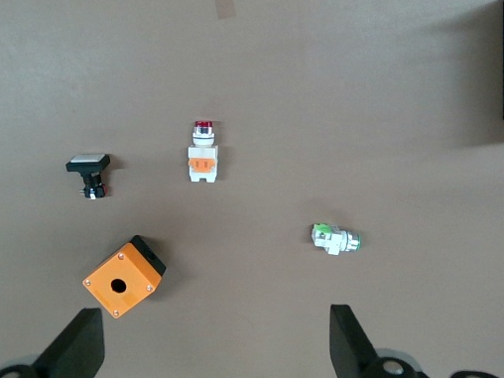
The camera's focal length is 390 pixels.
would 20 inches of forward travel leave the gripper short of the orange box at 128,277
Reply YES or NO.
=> NO
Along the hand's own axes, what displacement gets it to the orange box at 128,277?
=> left by 14.5 centimetres, then down by 11.4 centimetres, then forward by 34.5 centimetres
